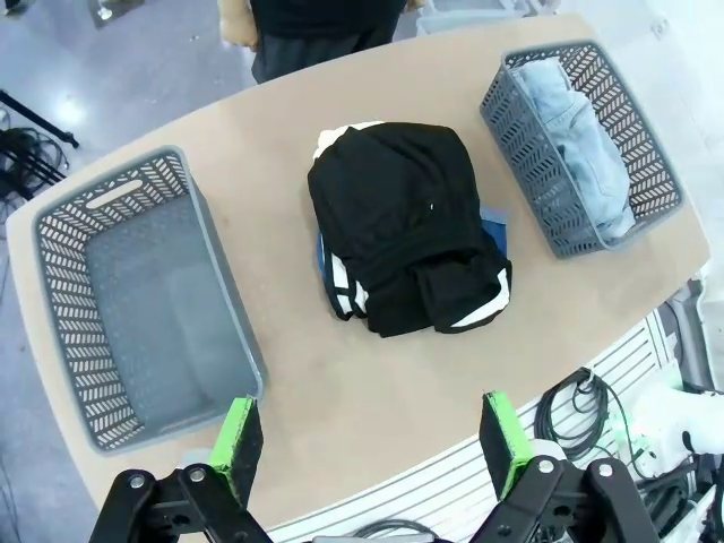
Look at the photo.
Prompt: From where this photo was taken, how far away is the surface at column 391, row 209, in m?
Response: approximately 0.437 metres

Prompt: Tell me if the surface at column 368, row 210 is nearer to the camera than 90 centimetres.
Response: yes

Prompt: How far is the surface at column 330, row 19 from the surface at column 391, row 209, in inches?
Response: approximately 18.9 inches

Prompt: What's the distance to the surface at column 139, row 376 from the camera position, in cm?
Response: approximately 48.8 centimetres

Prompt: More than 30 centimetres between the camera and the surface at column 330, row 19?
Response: yes

